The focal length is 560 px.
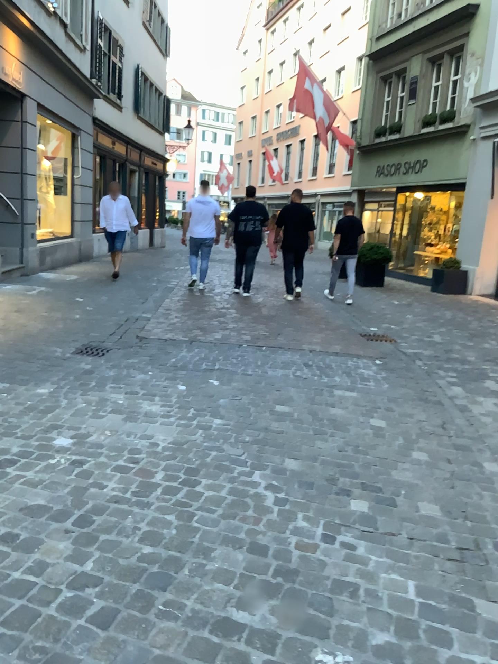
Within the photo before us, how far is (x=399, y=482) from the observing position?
110 inches

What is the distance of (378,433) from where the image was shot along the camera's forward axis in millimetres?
3438

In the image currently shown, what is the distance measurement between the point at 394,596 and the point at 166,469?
47.3 inches

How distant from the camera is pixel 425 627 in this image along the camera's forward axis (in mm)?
1776

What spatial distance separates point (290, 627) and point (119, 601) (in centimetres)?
54

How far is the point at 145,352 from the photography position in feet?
15.8

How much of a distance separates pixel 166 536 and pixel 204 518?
20 cm

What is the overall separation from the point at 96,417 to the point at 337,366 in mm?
2345

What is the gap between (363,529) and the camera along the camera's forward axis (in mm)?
2311

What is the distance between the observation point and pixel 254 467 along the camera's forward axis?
2789 millimetres

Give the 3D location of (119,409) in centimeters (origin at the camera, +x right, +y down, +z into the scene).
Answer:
(-79, 53, 343)

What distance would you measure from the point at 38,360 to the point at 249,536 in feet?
9.34

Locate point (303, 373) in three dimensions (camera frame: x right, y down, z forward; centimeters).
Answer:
(46, 40, 457)

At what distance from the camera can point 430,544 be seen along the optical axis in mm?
2258

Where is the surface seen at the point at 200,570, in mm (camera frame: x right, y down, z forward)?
(-169, 859, 1942)

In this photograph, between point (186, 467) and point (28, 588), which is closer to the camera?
point (28, 588)

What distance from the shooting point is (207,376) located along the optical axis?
14.0 feet

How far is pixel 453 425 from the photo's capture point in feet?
12.3

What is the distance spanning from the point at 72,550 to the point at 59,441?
1.01 meters
